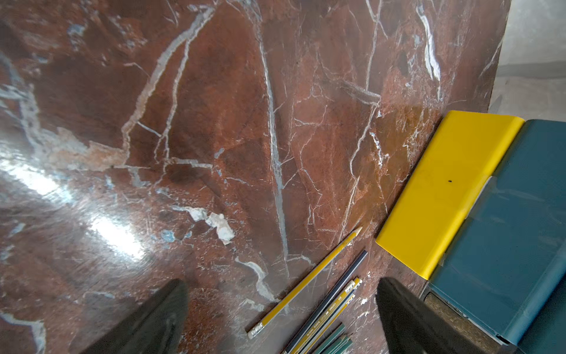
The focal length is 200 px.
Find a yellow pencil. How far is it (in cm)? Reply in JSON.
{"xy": [284, 303], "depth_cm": 22.8}
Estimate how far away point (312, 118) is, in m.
0.168
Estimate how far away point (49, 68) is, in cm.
8.7
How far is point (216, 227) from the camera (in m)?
0.155
